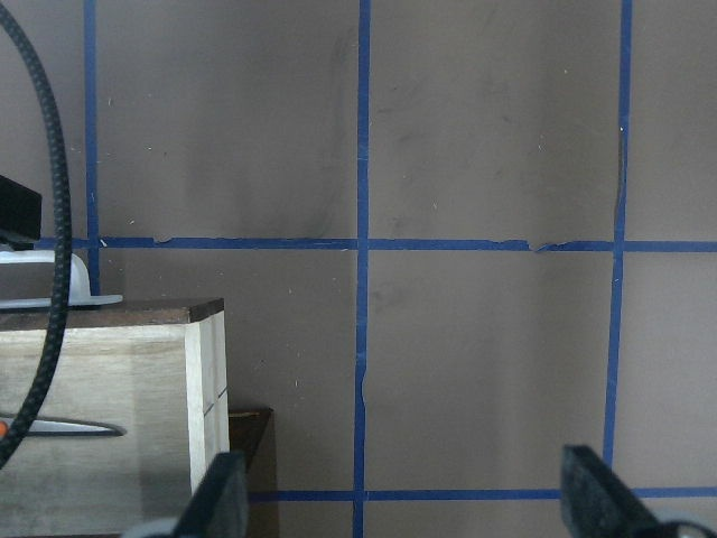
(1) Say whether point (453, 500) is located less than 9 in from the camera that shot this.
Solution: no
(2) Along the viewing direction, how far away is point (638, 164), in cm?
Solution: Estimated at 47.7 cm.
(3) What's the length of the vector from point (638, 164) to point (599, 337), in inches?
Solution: Somewhere around 6.5 in.
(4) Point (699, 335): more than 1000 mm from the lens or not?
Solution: no
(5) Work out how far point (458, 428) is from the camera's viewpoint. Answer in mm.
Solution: Estimated at 492 mm.
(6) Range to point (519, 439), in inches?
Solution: Roughly 19.5 in from the viewpoint.
